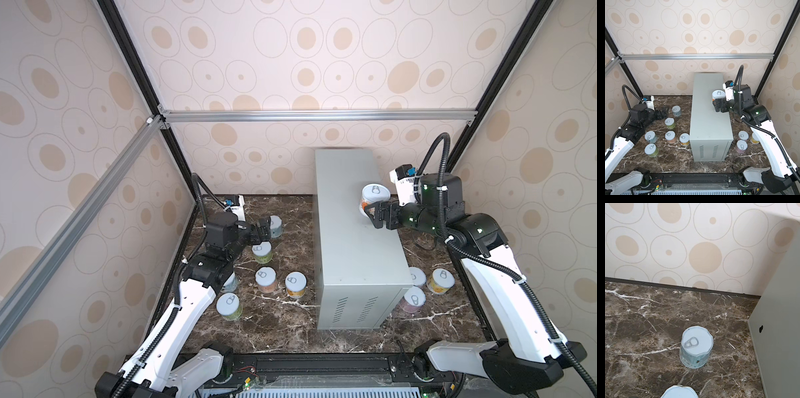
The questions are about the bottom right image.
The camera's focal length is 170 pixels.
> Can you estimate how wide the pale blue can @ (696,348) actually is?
2.8 inches
